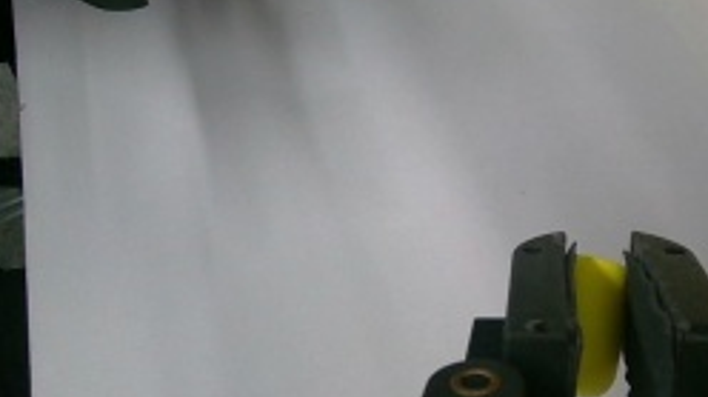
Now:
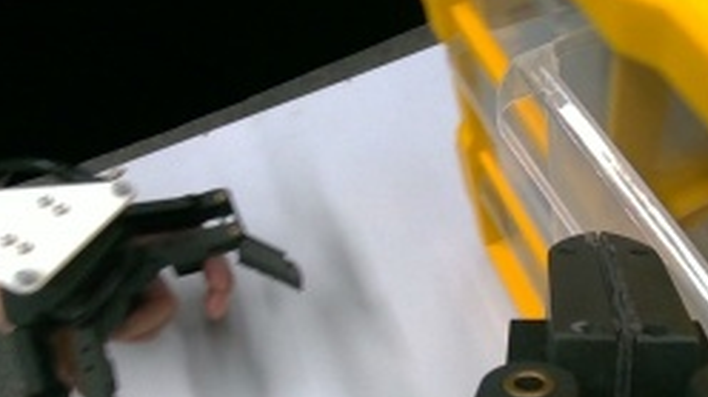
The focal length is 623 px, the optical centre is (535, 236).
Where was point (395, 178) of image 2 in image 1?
out of view
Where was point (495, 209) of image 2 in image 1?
out of view
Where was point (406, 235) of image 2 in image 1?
out of view
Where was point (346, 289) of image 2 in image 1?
out of view
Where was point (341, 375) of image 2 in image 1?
[401, 20]
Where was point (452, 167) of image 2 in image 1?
out of view
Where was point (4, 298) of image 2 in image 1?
out of view
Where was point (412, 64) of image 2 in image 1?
out of view
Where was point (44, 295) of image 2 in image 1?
out of view
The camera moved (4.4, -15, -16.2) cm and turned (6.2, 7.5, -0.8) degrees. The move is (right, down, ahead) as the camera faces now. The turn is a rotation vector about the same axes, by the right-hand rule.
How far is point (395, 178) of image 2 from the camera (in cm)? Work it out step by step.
In image 1: out of view, so can't triangulate
Depth by eye ≈ 48.2 cm
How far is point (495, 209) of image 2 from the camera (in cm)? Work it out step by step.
In image 1: out of view, so can't triangulate
Depth by eye ≈ 34.6 cm
